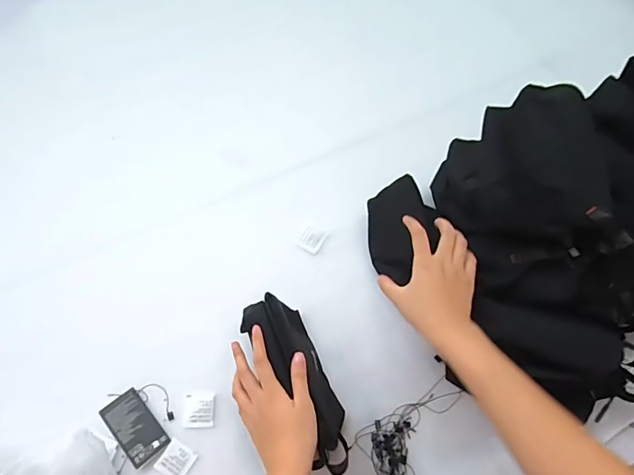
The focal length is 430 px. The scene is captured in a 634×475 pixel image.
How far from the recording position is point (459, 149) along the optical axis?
2.000 ft

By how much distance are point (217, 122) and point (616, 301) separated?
2.501 feet

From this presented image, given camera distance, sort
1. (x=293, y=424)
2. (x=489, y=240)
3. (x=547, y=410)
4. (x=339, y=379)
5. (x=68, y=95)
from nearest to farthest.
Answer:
1. (x=547, y=410)
2. (x=293, y=424)
3. (x=489, y=240)
4. (x=339, y=379)
5. (x=68, y=95)

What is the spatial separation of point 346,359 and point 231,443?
0.183m

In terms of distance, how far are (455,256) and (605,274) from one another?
0.650 ft

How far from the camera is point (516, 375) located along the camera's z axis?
399 millimetres

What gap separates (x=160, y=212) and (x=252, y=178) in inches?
7.94

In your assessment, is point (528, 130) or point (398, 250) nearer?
point (528, 130)

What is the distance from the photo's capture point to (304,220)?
925mm

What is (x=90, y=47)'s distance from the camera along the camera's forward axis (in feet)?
2.903

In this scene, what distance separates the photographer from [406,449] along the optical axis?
1.773 feet

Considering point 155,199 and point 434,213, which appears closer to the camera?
point 434,213

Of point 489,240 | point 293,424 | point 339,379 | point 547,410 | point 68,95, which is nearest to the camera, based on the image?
point 547,410

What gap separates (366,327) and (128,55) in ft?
2.392

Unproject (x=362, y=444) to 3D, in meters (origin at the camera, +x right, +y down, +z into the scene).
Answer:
(0.058, 0.263, 0.546)

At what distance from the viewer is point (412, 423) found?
555mm

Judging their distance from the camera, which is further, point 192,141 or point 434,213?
point 192,141

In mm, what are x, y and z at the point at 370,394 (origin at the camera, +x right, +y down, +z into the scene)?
(72, 210, 573)

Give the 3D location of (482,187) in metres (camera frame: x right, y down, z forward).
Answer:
(0.199, -0.060, 0.521)

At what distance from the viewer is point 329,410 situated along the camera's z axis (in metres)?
0.513

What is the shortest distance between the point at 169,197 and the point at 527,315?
0.675 m

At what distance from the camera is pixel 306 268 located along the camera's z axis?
2.150ft

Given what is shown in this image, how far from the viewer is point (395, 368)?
586 millimetres
